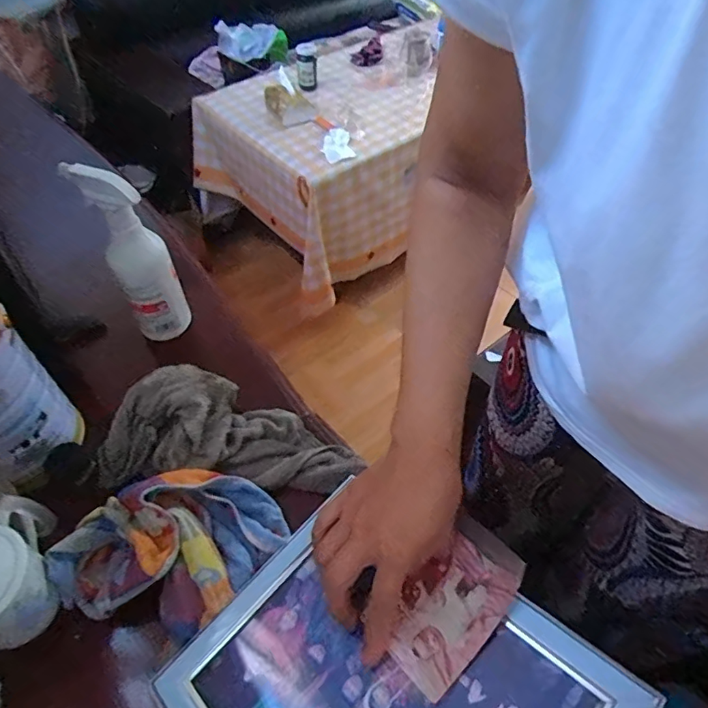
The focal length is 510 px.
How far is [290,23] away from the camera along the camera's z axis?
1.96 metres

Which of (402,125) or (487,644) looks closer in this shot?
(487,644)

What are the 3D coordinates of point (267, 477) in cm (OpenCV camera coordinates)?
(-9.0, 12.8, 52.6)

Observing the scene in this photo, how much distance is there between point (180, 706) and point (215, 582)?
0.298ft

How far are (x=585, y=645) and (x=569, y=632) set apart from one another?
1.3 cm

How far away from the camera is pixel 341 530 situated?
1.338 feet

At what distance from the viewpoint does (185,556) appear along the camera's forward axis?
0.46 m

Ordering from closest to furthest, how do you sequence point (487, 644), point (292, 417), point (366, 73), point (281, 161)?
1. point (487, 644)
2. point (292, 417)
3. point (281, 161)
4. point (366, 73)

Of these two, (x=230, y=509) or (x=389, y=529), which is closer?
(x=389, y=529)

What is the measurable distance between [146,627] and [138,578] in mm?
56

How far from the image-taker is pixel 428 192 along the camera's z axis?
1.244 feet

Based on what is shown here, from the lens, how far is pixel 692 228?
0.20 m

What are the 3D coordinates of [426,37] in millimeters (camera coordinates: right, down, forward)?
(210, -912, 1463)

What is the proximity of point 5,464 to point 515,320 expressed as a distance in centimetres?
52.7

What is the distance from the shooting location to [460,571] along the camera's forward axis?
0.41 meters

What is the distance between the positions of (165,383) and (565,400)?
39.9 centimetres

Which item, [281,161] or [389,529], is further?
[281,161]

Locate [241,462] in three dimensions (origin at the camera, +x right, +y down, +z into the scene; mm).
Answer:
(-121, 116, 543)

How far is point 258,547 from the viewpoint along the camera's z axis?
482 millimetres

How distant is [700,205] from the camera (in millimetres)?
191

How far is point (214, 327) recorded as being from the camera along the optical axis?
1533mm

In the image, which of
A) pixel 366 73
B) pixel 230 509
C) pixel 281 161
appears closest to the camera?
pixel 230 509

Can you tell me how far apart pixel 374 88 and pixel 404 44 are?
0.20m
